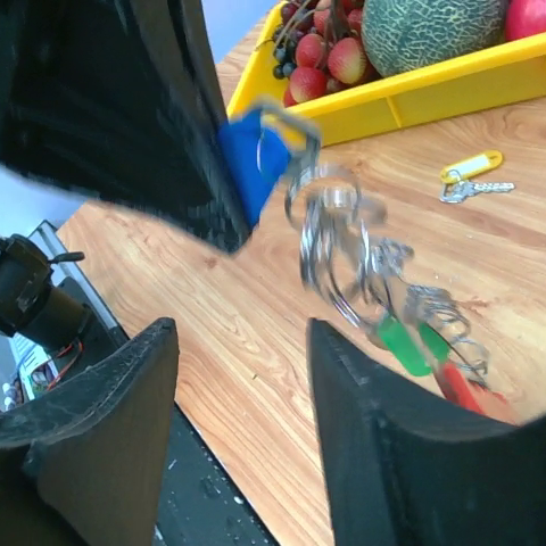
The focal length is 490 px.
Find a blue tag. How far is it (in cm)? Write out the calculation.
Location: (253, 145)
Edges: (233, 175), (290, 155)
Span in pixels = sqrt((290 - 233)^2 + (175 - 155)^2) = 60 px
Real span ≈ 1.8 cm
Distance from the camera = focal length * real span / span in pixels = 490 * 1.8 / 60 = 14.7 cm
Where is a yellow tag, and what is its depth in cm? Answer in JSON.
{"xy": [480, 164], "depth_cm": 39.0}
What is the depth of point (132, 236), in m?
0.626
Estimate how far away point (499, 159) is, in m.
0.384
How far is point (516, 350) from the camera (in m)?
0.299
